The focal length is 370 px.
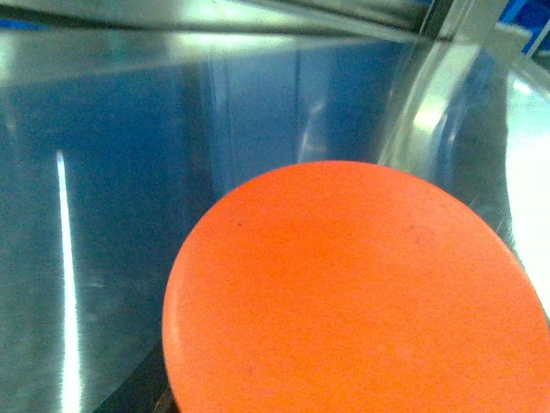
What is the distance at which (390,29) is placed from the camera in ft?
1.589

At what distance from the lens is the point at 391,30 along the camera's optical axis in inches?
18.95

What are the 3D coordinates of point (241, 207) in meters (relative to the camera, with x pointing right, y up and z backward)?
(-0.006, 0.000, -0.067)

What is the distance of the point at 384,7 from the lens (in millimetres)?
479

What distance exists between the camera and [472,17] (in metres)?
0.475

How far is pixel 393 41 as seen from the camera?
47.4 cm

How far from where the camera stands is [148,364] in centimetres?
6.9

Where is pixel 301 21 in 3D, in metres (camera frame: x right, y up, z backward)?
(0.030, 0.216, -0.437)

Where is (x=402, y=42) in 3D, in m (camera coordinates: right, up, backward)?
(0.163, 0.210, -0.479)

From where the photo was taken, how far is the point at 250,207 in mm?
66

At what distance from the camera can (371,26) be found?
463 millimetres

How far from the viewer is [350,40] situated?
18.41 inches
